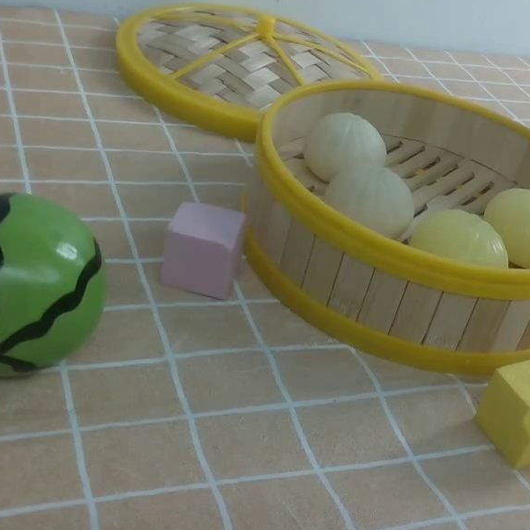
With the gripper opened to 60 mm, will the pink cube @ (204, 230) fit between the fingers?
yes

